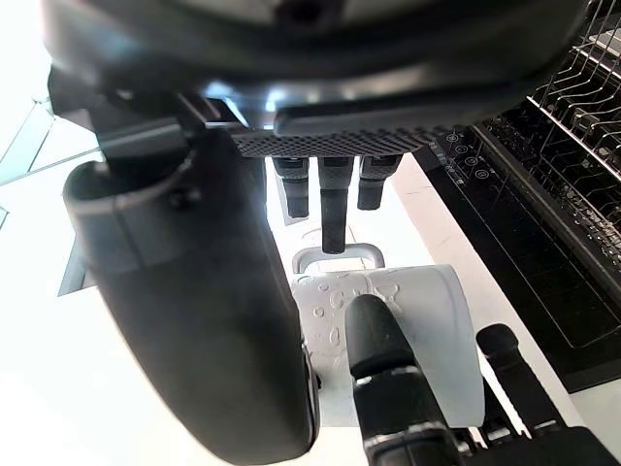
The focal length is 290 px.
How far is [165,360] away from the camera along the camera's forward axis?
0.183 feet

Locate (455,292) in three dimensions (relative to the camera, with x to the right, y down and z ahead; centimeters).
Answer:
(5.5, 2.1, 11.5)

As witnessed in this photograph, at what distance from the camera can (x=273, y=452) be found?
79 millimetres

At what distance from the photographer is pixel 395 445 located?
2.53 inches

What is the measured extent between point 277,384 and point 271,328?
0.061 ft

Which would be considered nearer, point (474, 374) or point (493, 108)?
point (493, 108)

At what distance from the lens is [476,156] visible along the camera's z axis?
1.295 ft

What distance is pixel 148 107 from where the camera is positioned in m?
0.047

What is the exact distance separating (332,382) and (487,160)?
384mm

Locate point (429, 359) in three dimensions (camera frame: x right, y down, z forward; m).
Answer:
(0.044, 0.046, 0.112)

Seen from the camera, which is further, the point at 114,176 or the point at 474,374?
the point at 474,374

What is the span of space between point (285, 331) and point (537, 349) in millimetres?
250

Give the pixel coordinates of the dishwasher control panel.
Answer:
(506, 222)

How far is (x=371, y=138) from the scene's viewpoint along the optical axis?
7.3cm

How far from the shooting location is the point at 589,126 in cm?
38.6

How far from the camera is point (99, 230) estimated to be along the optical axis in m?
0.046

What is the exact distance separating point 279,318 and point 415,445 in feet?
0.130
